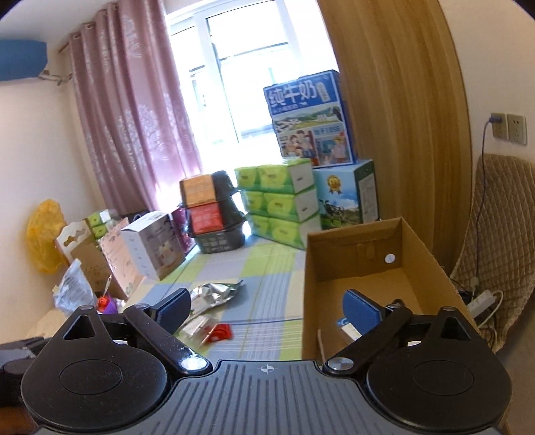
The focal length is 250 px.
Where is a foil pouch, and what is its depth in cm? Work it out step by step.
Location: (216, 293)
Edges: (203, 284), (215, 306)
Size in the image = √((215 − 203)² + (306 − 284)²) = 25 px
Real size ≈ 6.0 cm
Distance from the camera = focal length × real size / size in the image = 250 × 6.0 / 25 = 60.0 cm
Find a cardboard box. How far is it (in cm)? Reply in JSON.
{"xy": [329, 288], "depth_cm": 53.8}
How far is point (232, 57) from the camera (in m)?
1.518
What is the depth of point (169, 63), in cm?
133.5
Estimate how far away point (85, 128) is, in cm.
155.2
